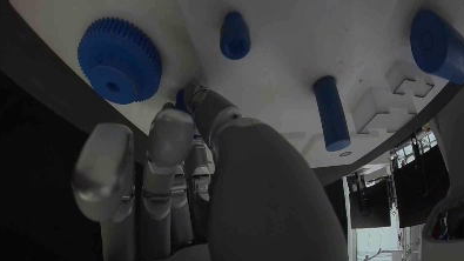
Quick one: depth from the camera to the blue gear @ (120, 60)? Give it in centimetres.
Roughly 7.8 centimetres.
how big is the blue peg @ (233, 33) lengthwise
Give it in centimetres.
Roughly 1.8 centimetres.
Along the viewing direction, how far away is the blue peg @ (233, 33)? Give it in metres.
Roughly 0.057 metres.
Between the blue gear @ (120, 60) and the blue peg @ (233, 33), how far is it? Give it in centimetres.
Roughly 6.8 centimetres.
